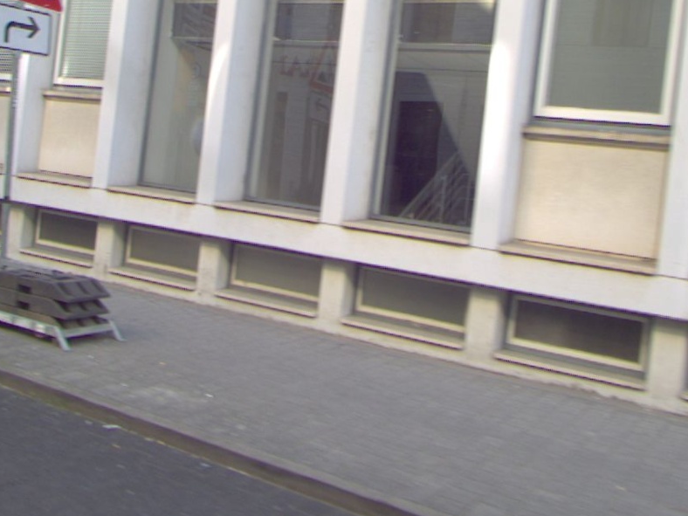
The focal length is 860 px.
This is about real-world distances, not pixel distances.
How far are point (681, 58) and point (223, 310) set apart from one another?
4187 millimetres

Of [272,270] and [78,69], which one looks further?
[78,69]

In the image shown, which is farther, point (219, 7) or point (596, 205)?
point (219, 7)

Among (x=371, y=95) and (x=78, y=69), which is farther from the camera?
(x=78, y=69)

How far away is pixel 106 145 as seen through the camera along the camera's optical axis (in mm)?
8176

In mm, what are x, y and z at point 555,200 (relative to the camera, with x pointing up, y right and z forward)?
(411, 1544, 6362)

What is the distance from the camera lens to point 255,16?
7.65 m

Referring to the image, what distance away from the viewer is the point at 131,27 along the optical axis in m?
8.12

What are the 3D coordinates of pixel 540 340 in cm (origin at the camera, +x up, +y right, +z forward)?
(-59, 148, 671)

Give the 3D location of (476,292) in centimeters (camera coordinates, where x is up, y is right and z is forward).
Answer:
(-24, 99, 657)

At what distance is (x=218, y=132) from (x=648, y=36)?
359 cm

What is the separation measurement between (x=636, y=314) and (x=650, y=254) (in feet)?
1.43

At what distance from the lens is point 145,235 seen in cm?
849

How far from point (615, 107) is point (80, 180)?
523 cm

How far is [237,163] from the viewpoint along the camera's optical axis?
775cm

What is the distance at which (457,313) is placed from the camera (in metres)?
6.77

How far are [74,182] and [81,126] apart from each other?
56 cm

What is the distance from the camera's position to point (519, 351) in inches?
258

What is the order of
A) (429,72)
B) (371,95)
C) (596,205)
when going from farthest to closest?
(429,72) → (371,95) → (596,205)

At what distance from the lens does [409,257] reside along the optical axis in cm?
667

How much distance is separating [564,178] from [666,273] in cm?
99

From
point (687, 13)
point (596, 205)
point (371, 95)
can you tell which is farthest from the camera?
point (371, 95)

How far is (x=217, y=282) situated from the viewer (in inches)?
306
